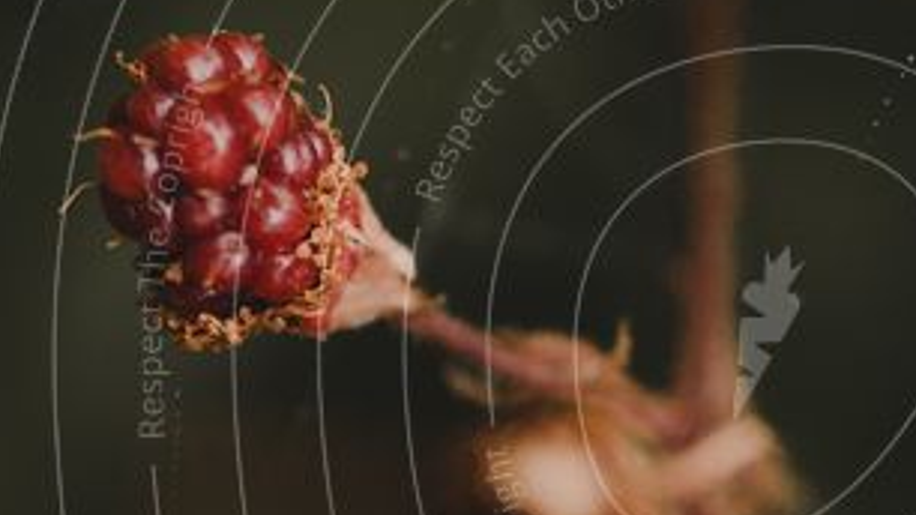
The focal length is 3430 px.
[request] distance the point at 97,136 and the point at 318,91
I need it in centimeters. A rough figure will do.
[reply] Around 1 centimeter
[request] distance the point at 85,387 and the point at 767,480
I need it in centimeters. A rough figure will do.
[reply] Around 3 centimeters
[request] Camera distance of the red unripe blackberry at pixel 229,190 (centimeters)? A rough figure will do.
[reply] Around 14 centimeters
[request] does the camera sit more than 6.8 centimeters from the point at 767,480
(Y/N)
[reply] Y
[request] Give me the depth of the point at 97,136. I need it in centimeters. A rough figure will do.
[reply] Around 14 centimeters
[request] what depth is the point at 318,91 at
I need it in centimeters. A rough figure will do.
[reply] Around 14 centimeters
